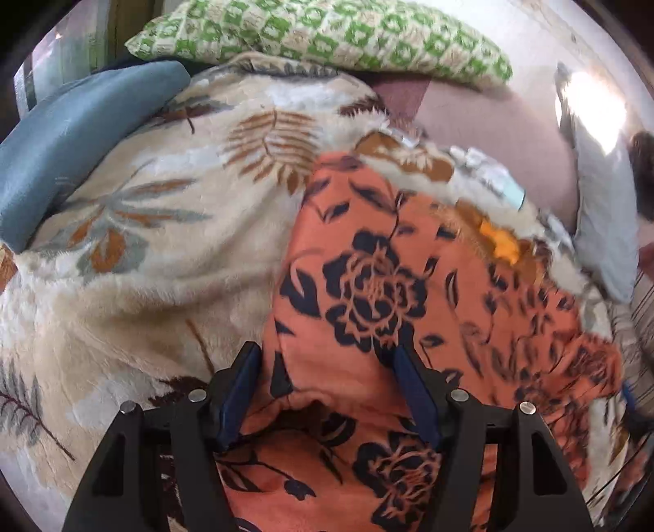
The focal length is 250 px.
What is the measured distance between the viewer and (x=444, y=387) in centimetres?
7.8

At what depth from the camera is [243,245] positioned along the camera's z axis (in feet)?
0.527

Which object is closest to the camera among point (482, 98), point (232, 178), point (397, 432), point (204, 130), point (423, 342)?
point (397, 432)

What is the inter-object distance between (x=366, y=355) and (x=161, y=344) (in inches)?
4.23

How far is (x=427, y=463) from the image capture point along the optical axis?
0.107 meters

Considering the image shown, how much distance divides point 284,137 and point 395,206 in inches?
5.91

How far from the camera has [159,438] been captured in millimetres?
58

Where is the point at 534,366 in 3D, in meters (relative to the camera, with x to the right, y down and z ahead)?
(0.190, 0.078, 0.161)

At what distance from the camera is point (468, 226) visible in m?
0.223

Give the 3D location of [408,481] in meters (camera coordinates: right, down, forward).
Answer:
(0.046, 0.113, 0.102)

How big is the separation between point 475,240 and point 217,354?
9.58 inches

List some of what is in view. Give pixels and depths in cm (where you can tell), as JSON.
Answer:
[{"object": "blue cushion", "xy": [73, 135]}, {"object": "green patterned pillow", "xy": [327, 37]}, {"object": "pale grey pillow", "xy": [604, 213]}, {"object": "cream leaf-patterned blanket", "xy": [143, 245], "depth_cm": 13.9}, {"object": "orange garment", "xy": [388, 286], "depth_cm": 14.1}]

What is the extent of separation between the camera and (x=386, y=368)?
11.8 centimetres

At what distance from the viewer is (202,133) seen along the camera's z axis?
213mm

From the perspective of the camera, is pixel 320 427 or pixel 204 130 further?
pixel 204 130

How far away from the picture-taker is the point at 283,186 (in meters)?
0.198

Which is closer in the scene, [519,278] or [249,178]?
[249,178]

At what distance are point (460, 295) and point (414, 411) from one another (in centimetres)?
11.5
